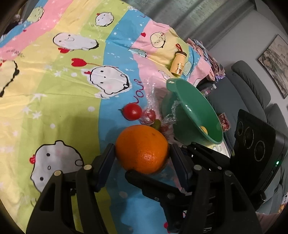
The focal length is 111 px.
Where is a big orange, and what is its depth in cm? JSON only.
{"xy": [142, 149], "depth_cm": 10.0}
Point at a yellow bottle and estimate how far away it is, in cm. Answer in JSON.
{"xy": [178, 63], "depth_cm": 51.5}
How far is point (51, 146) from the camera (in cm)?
9.7
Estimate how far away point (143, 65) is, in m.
0.37
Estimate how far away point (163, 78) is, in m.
0.41
